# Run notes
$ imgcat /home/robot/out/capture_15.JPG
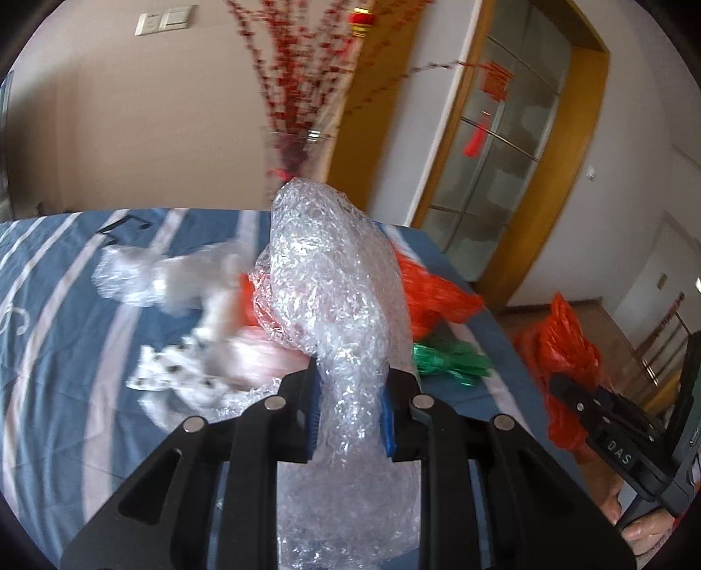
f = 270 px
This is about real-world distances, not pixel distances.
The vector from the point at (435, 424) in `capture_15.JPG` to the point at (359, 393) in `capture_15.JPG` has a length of 34 millimetres.
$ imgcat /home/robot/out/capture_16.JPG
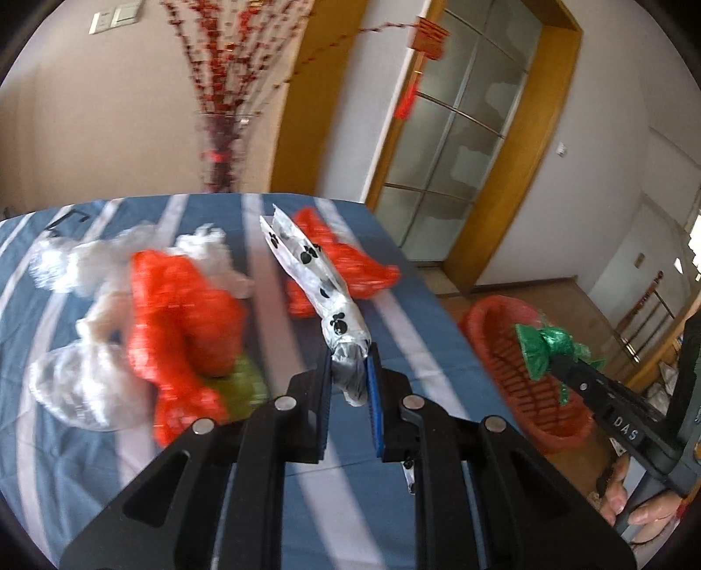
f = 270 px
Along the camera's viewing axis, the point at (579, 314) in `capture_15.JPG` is 2084 millimetres out.
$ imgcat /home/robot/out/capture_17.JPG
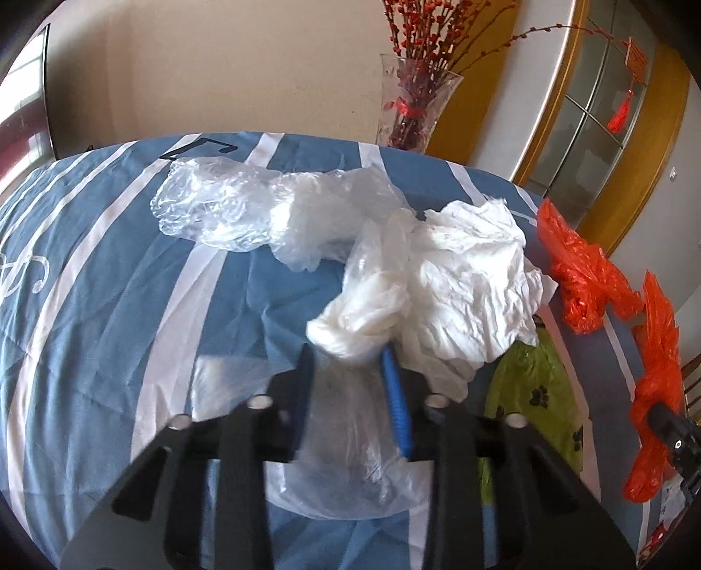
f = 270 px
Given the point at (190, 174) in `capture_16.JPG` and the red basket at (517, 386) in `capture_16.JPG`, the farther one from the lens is the point at (190, 174) in `capture_16.JPG`.
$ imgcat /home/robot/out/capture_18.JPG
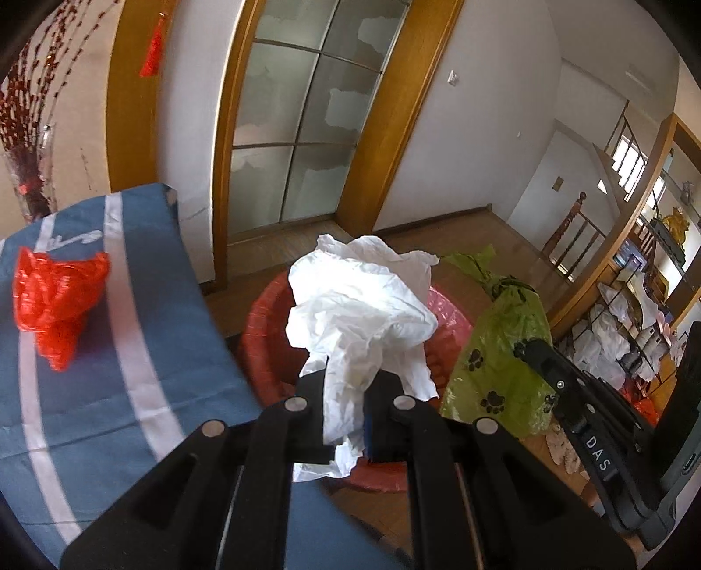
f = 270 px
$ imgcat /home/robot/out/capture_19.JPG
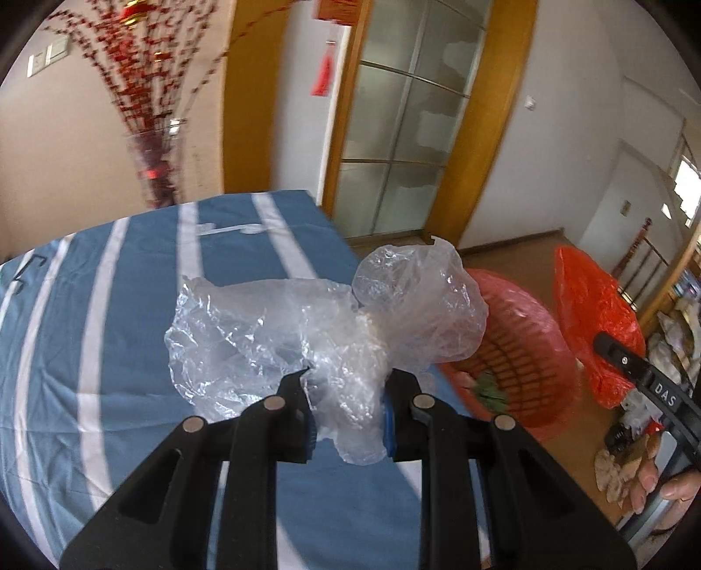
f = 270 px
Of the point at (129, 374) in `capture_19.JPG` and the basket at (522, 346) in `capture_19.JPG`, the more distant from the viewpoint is the basket at (522, 346) in `capture_19.JPG`.
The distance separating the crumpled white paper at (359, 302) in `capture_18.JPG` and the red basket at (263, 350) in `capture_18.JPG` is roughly 137 millimetres.
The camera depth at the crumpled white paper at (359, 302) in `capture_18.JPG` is 112 millimetres.
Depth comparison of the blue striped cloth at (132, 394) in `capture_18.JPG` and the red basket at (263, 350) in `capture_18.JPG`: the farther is the red basket.
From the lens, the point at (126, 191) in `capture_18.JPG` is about 304 millimetres away.
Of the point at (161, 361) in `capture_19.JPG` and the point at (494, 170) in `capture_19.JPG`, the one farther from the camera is the point at (494, 170) in `capture_19.JPG`.
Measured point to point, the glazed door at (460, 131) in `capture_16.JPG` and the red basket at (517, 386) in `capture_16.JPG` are 1315 millimetres apart.
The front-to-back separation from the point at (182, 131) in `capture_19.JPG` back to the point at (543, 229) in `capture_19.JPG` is 2033 millimetres.
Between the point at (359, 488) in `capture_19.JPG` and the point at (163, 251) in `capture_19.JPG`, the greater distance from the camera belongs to the point at (163, 251) in `capture_19.JPG`.
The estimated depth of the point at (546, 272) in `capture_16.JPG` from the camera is 2184 millimetres.
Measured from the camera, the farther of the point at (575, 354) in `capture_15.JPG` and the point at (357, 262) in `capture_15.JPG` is the point at (575, 354) in `capture_15.JPG`.
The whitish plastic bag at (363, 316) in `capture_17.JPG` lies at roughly 115 millimetres from the camera.
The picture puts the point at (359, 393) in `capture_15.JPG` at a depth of 93 millimetres.
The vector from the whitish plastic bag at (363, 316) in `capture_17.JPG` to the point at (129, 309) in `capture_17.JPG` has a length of 142 millimetres.
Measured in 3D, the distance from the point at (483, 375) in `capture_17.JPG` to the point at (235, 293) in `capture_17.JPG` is 153 millimetres.
